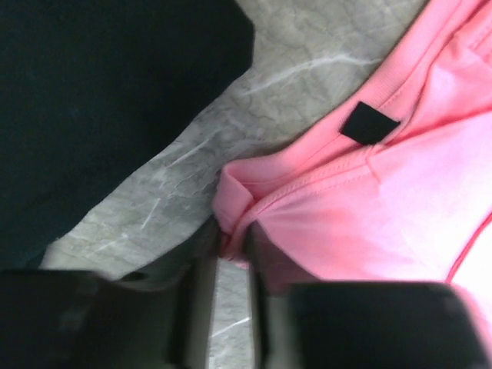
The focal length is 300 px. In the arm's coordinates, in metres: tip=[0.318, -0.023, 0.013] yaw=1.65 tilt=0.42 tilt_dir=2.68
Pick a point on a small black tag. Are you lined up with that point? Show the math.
Small black tag: at (366, 126)
Spot straight below the gripper: (233, 222)
Gap right in the picture ~ 0.060 m
Gap up in the picture ~ 0.047 m
Picture right, in the arm's axes = (cos(yaw), sin(yaw)) = (cos(1.65), sin(1.65)) = (-0.079, 0.997)
Picture up, in the arm's axes = (-sin(yaw), cos(yaw)) = (-0.997, -0.079)
Move = gap right * picture right + gap up * picture up = 0.060 * (-0.079, 0.997) + 0.047 * (-0.997, -0.079) = (-0.052, 0.056) m
New position = tip + move = (0.318, -0.023) + (-0.052, 0.056) = (0.266, 0.033) m
Distance to move = sqrt((-0.052)**2 + 0.056**2) = 0.076 m
Lined up (within 0.02 m)? 0.076 >= 0.02, so no
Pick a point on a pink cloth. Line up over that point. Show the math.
Pink cloth: at (398, 207)
Spot straight below the gripper: (233, 222)
Gap right in the picture ~ 0.087 m
Gap up in the picture ~ 0.002 m
Picture right, in the arm's axes = (cos(yaw), sin(yaw)) = (cos(1.65), sin(1.65)) = (-0.079, 0.997)
Picture up, in the arm's axes = (-sin(yaw), cos(yaw)) = (-0.997, -0.079)
Move = gap right * picture right + gap up * picture up = 0.087 * (-0.079, 0.997) + 0.002 * (-0.997, -0.079) = (-0.009, 0.087) m
New position = tip + move = (0.318, -0.023) + (-0.009, 0.087) = (0.309, 0.064) m
Distance to move = sqrt((-0.009)**2 + 0.087**2) = 0.087 m
Lined up to begin with (within 0.02 m)? 0.087 >= 0.02, so no
